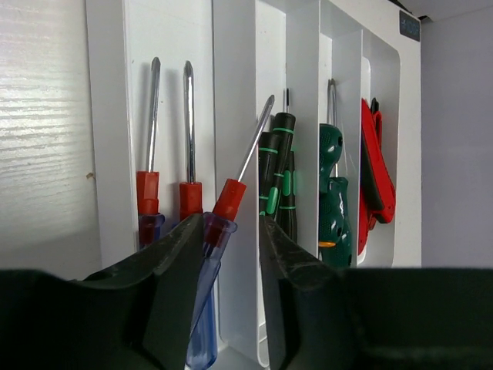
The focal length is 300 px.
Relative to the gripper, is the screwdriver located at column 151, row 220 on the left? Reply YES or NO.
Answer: YES
